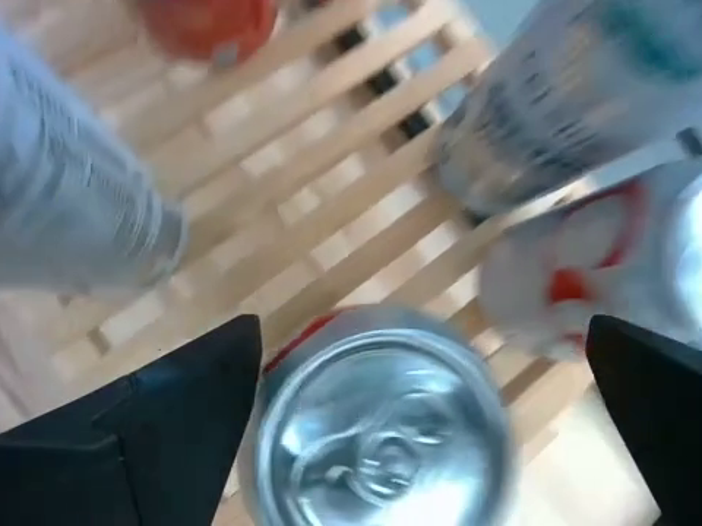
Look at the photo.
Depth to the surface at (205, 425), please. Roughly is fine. approx. 8 centimeters
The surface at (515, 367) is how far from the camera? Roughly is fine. approx. 22 centimeters
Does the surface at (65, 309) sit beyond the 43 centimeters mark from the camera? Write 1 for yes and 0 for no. 0
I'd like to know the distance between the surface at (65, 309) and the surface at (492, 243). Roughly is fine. approx. 19 centimeters
